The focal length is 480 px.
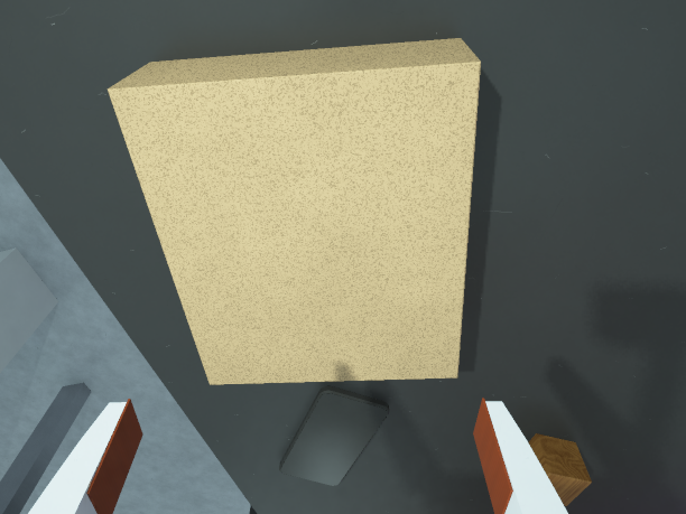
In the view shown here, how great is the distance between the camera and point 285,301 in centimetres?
31.5

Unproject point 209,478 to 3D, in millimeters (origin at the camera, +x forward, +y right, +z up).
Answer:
(2230, -613, -1016)

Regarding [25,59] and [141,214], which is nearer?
[25,59]

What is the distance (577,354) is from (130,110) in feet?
1.267

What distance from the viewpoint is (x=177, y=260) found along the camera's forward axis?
29.9 cm

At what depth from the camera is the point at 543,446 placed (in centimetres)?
46.5

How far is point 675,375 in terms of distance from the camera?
1.394 ft

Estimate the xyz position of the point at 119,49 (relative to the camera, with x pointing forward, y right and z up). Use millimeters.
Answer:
(288, -133, 123)

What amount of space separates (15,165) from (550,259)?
0.387 meters

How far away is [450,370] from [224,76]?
24.1 cm

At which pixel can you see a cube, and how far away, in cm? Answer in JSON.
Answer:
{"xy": [562, 466], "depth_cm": 45.2}

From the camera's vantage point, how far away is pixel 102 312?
5.494ft

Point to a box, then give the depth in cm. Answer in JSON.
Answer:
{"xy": [312, 205], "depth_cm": 27.4}

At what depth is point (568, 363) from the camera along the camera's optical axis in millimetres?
421

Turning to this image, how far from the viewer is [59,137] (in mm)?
321

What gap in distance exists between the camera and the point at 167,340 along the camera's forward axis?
0.424 m

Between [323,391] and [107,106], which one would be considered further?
[323,391]

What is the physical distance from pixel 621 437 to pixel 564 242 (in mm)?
251
